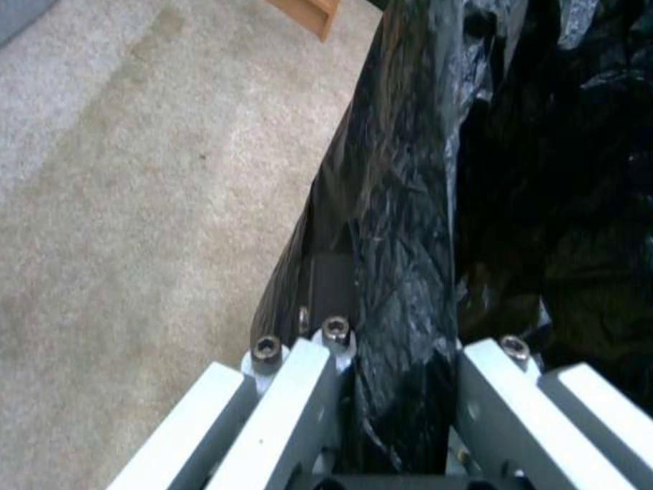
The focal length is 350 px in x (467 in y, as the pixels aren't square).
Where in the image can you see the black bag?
(405, 224)

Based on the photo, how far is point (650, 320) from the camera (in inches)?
7.36

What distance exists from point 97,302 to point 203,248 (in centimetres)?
14.0

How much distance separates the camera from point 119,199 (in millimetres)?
485

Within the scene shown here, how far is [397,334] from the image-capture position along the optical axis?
80 mm

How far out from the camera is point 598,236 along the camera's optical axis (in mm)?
199

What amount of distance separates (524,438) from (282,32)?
0.876m

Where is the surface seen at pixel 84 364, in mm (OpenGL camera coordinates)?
(-268, -99, -389)

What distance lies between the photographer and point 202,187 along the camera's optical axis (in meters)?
0.552

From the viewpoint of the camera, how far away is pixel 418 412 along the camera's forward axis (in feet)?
0.257

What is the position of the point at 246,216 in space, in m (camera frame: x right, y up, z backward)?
(-0.128, 0.034, -0.564)

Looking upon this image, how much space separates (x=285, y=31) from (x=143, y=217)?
0.512 m

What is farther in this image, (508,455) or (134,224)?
(134,224)

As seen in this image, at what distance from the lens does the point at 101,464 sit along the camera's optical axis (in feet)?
1.177

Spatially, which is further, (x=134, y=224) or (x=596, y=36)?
(x=134, y=224)

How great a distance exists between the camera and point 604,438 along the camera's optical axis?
62 millimetres

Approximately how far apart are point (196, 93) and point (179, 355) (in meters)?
0.364

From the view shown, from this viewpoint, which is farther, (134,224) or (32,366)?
(134,224)
